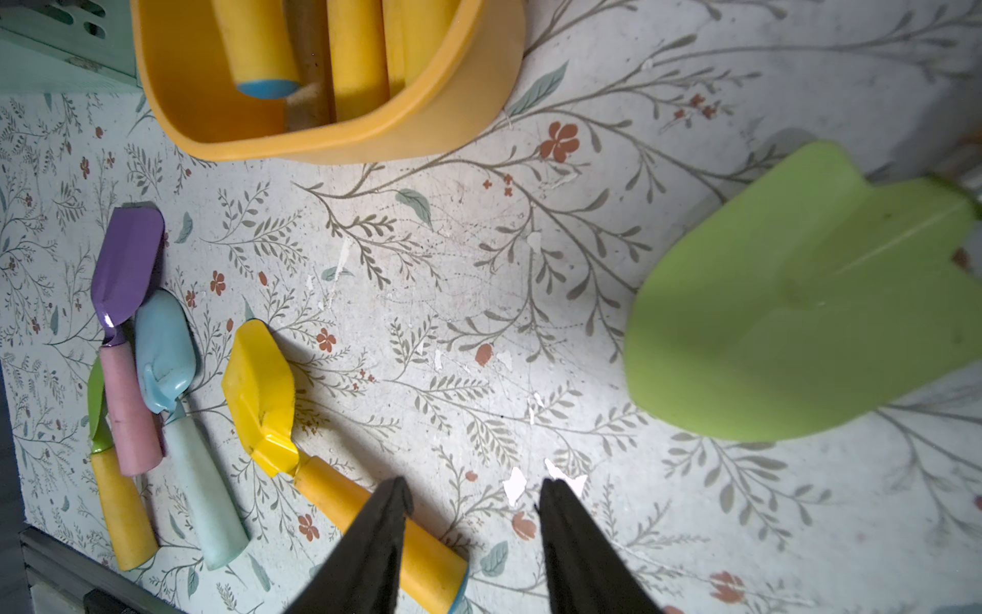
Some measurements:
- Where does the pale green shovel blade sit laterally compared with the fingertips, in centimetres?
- 10.7 centimetres to the right
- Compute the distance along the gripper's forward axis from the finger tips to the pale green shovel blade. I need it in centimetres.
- approx. 4.2 centimetres
